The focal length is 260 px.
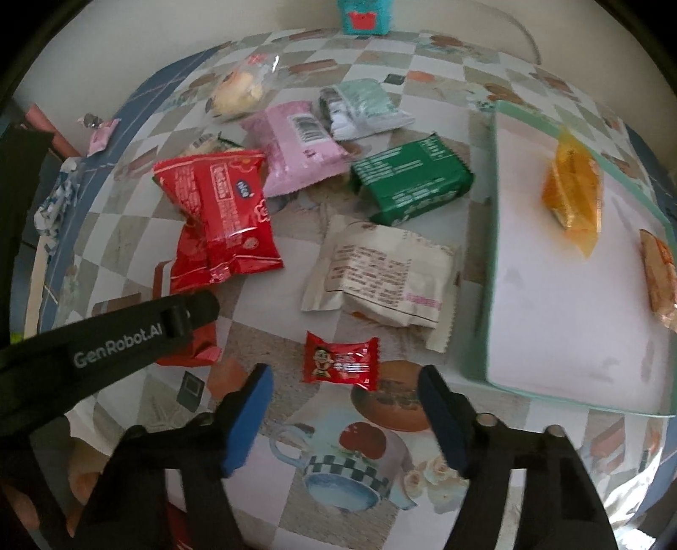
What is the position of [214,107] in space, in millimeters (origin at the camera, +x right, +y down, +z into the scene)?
(-129, -192, 185)

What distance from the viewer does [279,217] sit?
0.17 meters

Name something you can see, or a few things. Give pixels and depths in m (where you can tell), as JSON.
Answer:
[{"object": "small red candy", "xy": [340, 358], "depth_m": 0.130}, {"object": "green-rimmed tray", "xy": [493, 253], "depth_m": 0.127}, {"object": "orange packet", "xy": [573, 195]}, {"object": "beige packet", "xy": [381, 275], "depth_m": 0.135}, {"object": "brown snack", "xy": [658, 275]}]

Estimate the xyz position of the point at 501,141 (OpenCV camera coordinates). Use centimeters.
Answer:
(14.1, -14.0, 16.8)

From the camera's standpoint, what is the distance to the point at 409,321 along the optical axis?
5.04 inches

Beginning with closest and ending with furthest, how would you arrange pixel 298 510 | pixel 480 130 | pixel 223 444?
pixel 223 444, pixel 298 510, pixel 480 130

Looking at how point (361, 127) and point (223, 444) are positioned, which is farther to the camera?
point (361, 127)

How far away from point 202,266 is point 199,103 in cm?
28.9

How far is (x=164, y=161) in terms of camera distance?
0.389 ft

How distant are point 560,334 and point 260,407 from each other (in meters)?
0.18

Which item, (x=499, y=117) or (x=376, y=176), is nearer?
(x=376, y=176)

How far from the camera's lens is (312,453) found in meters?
0.13

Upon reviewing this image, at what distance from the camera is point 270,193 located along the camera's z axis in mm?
157

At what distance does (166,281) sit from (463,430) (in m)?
0.18

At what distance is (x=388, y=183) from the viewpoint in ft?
0.46

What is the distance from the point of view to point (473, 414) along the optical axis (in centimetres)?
7.2

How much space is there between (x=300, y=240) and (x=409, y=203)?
2.88 inches

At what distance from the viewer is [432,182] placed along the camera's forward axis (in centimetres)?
13.9
